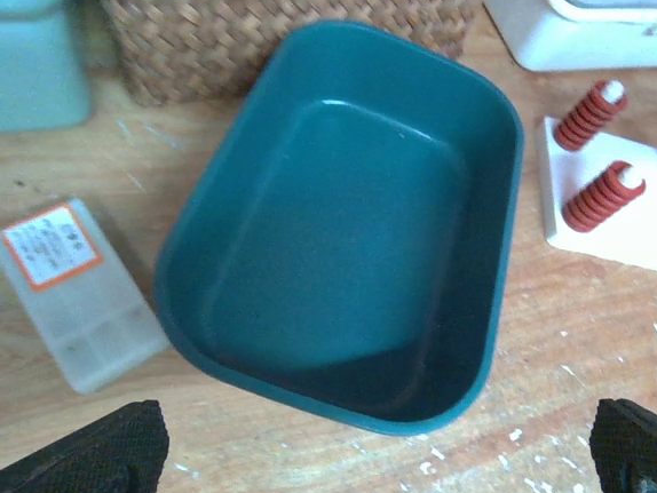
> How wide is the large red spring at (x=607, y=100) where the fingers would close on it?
approximately 3 cm
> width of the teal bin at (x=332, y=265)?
approximately 16 cm
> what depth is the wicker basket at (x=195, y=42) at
approximately 27 cm
